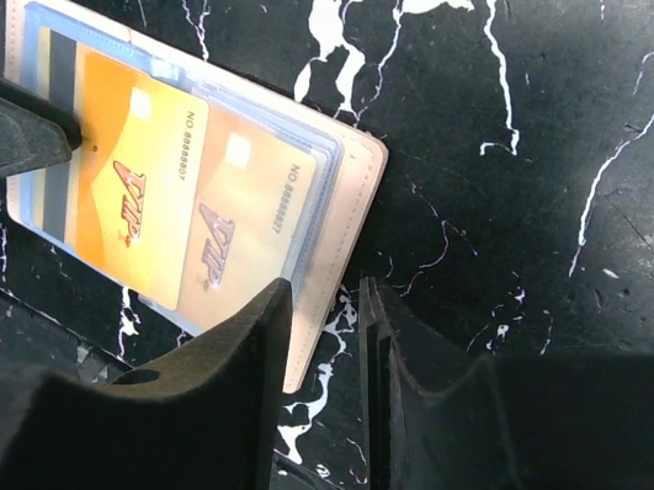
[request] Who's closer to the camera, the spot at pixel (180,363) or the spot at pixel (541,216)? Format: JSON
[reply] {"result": "spot at pixel (180,363)"}
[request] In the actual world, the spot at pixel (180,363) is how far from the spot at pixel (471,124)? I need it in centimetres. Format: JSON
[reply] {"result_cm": 9.8}
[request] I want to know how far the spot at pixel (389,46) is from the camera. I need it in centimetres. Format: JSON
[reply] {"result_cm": 13.5}
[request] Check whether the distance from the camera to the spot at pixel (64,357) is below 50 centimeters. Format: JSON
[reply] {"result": true}
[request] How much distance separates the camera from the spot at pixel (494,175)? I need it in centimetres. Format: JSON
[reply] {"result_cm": 13.5}
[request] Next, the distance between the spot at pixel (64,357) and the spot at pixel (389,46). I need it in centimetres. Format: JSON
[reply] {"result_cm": 23.4}
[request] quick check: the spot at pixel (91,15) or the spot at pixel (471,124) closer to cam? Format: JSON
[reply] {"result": "spot at pixel (471,124)"}
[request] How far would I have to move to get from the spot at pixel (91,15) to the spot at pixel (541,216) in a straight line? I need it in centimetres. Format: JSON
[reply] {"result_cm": 16.7}
